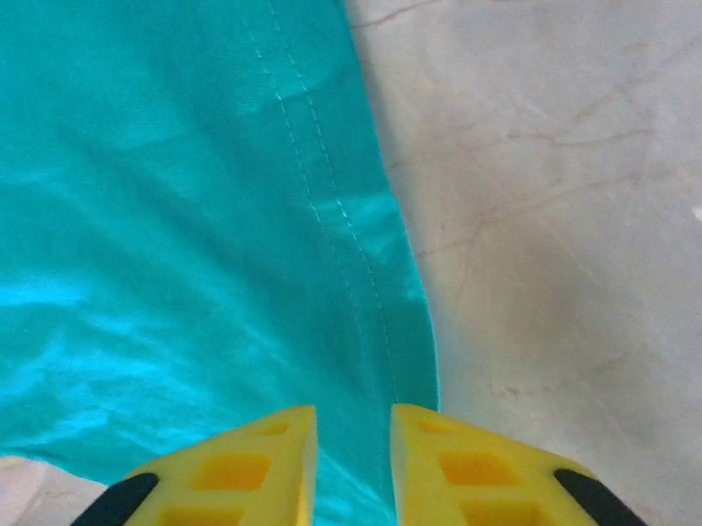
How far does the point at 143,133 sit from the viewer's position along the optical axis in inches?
3.78

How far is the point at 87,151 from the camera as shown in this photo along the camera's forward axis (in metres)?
0.104

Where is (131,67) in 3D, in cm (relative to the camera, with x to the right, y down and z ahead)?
(-4.5, -4.1, 8.9)

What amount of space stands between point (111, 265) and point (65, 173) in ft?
0.086

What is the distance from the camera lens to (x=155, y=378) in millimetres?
136

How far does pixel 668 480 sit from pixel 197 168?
0.126 metres

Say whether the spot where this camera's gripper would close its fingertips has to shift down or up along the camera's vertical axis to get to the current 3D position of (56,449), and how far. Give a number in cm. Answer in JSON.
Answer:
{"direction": "down", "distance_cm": 4.5}

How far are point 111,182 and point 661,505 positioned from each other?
0.499 feet

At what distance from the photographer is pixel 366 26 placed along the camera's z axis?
2.90 inches

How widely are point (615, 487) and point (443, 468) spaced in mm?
61

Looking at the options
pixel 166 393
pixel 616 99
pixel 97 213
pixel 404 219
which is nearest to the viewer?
pixel 616 99

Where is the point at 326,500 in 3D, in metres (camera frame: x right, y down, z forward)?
(-0.006, 0.073, 0.133)

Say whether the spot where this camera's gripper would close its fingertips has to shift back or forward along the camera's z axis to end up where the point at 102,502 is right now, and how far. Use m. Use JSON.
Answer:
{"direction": "back", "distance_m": 0.034}

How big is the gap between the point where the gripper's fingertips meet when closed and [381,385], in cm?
1.6

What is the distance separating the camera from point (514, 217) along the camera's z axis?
80 millimetres

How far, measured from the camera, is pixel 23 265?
13.0 centimetres

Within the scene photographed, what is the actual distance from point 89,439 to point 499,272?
0.172 meters

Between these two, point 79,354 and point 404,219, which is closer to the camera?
point 404,219

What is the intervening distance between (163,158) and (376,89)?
5.1 cm

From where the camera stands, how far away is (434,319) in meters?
0.097

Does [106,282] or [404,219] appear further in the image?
[106,282]

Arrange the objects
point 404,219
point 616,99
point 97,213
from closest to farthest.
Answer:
point 616,99 < point 404,219 < point 97,213

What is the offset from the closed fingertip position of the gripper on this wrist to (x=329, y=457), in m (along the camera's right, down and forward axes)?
(-0.006, 0.020, 0.031)

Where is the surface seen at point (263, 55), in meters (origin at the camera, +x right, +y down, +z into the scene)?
(-0.015, -0.039, 0.080)

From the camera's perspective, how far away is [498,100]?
7.2cm

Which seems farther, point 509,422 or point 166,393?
point 166,393

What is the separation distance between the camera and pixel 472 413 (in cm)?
10.6
